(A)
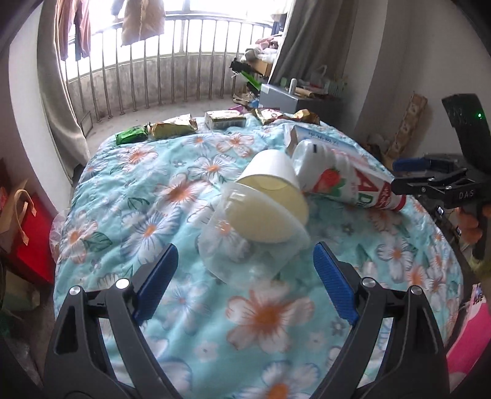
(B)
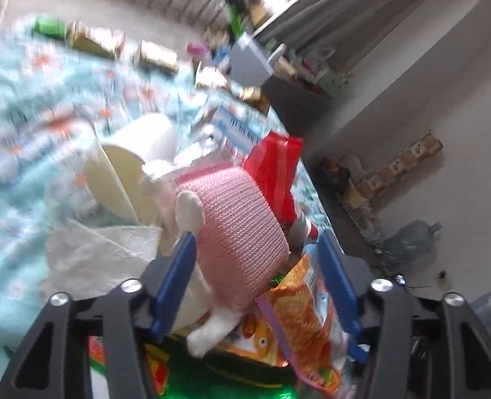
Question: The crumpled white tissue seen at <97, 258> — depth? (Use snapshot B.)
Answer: 13.3 cm

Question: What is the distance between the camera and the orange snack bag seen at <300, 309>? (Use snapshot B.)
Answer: 18.9 cm

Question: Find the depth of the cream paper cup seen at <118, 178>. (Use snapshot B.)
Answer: 16.0 cm

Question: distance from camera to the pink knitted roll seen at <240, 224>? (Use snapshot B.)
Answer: 18.9 cm

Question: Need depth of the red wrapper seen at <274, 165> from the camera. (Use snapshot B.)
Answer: 25.3 cm

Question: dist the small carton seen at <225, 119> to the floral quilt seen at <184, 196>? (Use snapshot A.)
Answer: 21.4 cm

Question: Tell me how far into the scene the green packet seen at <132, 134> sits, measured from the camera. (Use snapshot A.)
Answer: 30.0 cm

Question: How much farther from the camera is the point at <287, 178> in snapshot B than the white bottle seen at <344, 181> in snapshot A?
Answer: 5.6 cm

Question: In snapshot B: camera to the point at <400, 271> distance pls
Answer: 159.6 cm

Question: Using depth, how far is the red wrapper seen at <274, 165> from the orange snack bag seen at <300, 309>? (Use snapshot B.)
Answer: 13.7 cm

